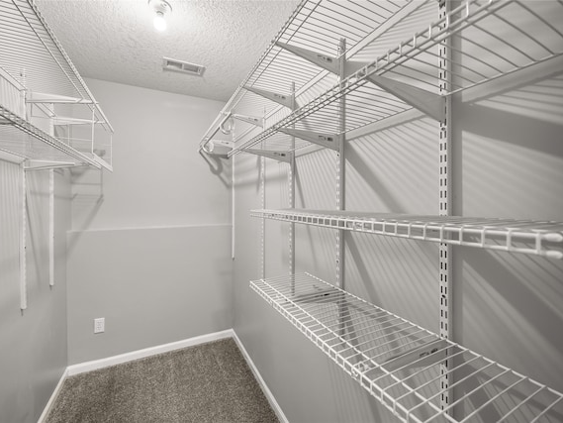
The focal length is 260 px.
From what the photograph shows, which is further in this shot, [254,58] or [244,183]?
[244,183]

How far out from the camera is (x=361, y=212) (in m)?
0.92

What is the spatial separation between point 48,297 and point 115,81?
166 cm

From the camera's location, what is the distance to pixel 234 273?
2.49 metres

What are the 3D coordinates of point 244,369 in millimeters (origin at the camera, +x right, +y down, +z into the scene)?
(-295, 1252, 2035)

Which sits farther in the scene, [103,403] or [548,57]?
[103,403]

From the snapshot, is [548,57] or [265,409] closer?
[548,57]

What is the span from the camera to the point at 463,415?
647 mm

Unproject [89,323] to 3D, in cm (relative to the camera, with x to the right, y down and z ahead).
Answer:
(-152, 88, 197)

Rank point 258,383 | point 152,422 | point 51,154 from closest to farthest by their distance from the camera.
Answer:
point 51,154
point 152,422
point 258,383

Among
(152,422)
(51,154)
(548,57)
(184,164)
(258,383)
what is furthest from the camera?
(184,164)

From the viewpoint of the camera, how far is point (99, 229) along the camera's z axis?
2.02 m

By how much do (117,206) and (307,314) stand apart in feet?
6.46

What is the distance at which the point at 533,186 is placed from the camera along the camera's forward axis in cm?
54

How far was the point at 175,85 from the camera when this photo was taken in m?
2.12

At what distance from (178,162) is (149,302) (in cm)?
126

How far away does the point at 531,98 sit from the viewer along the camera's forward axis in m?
0.53

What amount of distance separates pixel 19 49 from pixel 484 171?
5.49 feet

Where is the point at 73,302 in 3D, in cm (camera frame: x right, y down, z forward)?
(-161, 70, 192)

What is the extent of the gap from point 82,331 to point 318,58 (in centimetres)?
247

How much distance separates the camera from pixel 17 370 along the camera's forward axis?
1.19 m

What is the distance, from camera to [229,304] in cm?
252

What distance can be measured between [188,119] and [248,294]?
65.6 inches
